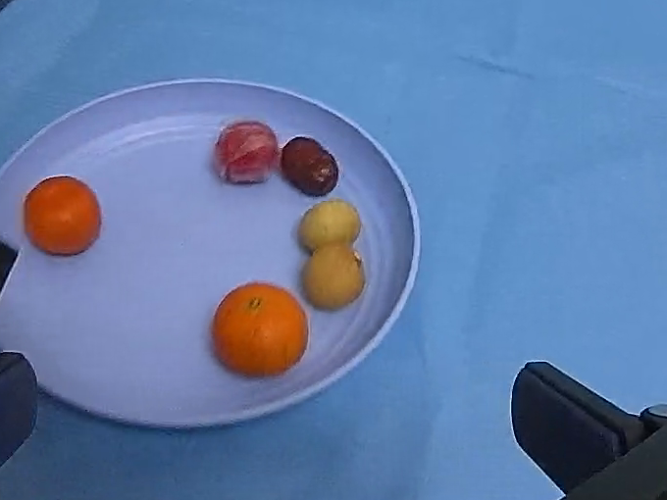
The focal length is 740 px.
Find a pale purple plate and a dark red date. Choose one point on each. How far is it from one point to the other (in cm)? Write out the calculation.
Pale purple plate: at (175, 398), depth ≈ 28.2 cm
Dark red date: at (310, 163), depth ≈ 35.2 cm
Difference in the image plane ≈ 11.1 cm
Depth difference = 35.2 - 28.2 = 7.0 cm
Straight-line distance = sqrt(difference in the image plane^2 + depth difference^2) = sqrt(11.1^2 + 7.0^2) = 13.1 cm
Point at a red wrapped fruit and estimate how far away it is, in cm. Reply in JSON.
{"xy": [246, 150], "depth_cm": 35.4}
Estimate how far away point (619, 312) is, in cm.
30.9
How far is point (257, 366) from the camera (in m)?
0.279
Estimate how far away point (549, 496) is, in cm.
25.0
